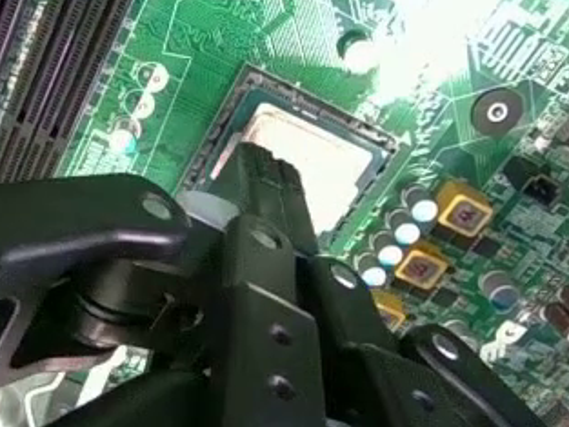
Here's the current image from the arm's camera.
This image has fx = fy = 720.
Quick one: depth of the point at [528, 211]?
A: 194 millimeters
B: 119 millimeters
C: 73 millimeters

A

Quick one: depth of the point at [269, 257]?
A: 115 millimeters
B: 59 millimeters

A

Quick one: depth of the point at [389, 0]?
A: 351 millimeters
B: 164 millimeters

B

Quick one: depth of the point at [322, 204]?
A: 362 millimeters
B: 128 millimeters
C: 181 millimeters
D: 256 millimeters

C

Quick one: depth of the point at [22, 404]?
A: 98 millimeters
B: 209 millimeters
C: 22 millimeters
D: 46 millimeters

B

